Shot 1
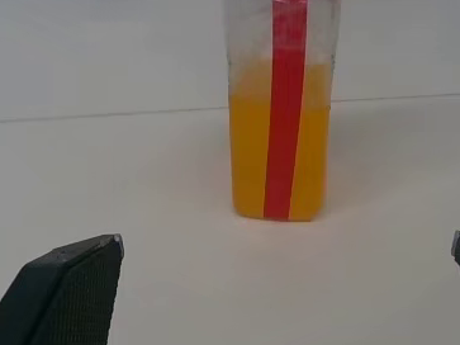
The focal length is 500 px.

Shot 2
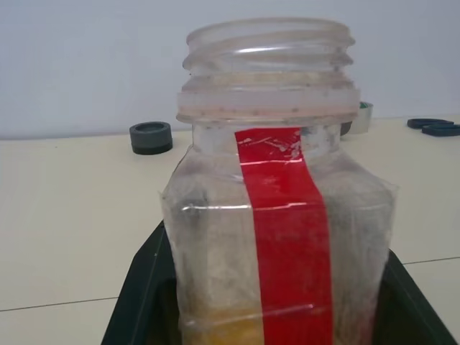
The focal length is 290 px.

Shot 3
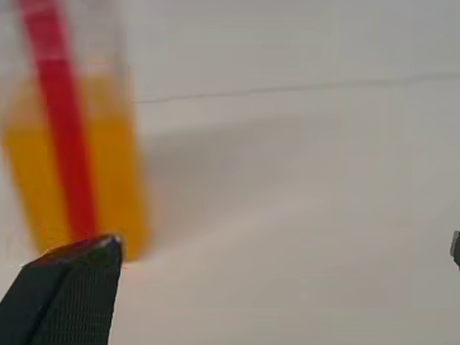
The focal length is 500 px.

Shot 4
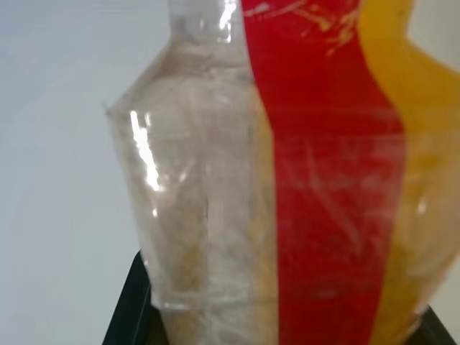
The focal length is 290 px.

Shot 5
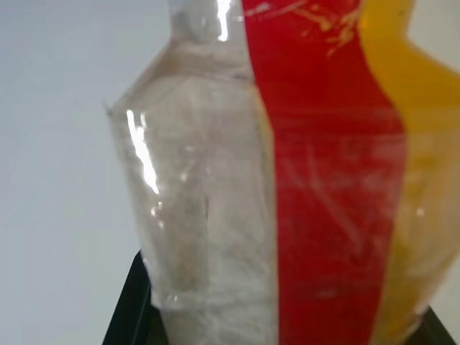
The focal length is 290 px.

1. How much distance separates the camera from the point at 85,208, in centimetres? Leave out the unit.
26.2
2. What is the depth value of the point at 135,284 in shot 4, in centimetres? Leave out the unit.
6.6
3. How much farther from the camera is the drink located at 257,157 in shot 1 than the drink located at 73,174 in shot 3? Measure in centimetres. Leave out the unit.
3.6
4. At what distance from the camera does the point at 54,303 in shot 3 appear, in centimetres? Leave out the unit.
6.9
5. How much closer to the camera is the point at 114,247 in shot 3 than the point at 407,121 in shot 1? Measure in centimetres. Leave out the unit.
18.7
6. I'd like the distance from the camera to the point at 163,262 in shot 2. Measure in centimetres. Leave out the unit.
6.7
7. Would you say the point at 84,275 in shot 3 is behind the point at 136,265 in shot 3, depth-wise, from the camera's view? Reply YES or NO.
NO
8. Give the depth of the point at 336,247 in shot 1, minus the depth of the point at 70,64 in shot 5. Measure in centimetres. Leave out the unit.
-5.1
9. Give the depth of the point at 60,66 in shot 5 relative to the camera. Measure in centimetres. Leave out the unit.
26.0
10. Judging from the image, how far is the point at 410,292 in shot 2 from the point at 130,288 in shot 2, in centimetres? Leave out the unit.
6.4
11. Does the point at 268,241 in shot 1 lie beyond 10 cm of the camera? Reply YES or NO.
YES
